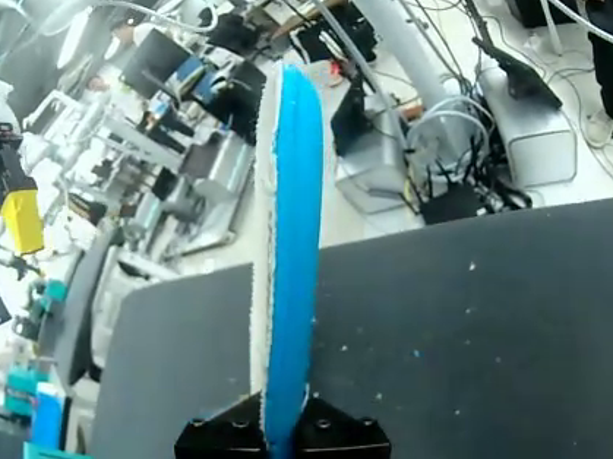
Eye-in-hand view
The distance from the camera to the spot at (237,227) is 191.0 cm.
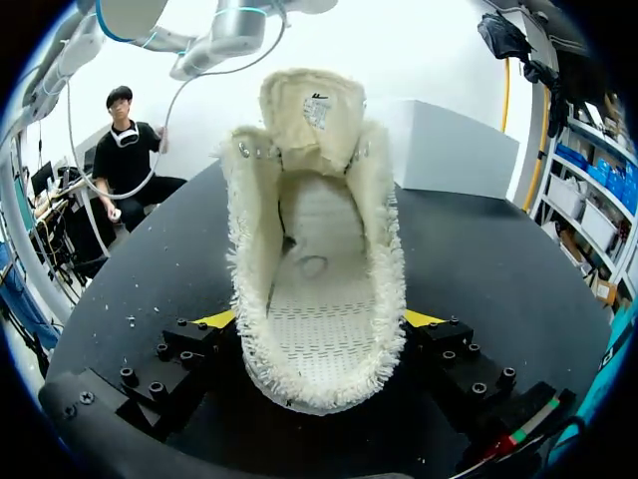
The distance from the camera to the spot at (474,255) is 17.1 cm.
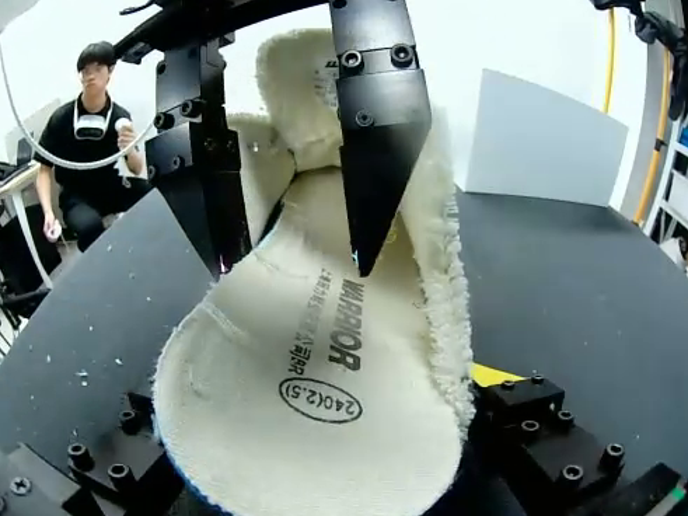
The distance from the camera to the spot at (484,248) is 20.6 cm.
